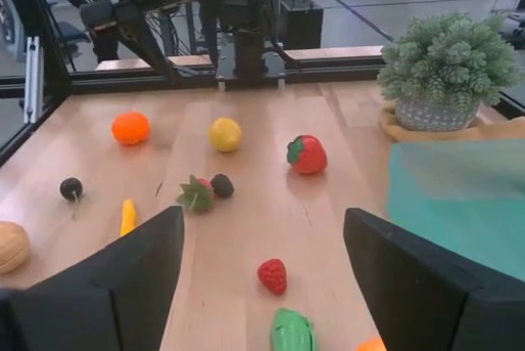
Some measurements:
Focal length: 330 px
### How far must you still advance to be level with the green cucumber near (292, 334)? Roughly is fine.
Roughly 7 centimetres ahead of the tips.

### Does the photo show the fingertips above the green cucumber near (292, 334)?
Yes.

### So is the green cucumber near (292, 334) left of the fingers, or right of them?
I'd say right.

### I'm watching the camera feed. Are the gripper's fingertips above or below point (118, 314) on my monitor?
In the picture, the gripper's fingertips are above point (118, 314).

